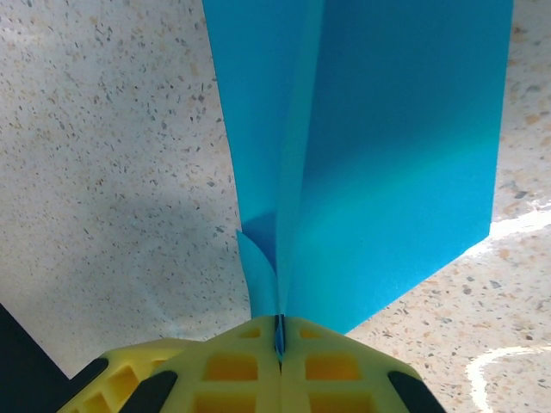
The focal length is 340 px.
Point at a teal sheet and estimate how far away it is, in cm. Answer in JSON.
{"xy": [362, 105], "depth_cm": 10.6}
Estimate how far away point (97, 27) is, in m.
0.149
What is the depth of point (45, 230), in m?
0.289
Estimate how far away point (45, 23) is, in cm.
16.4
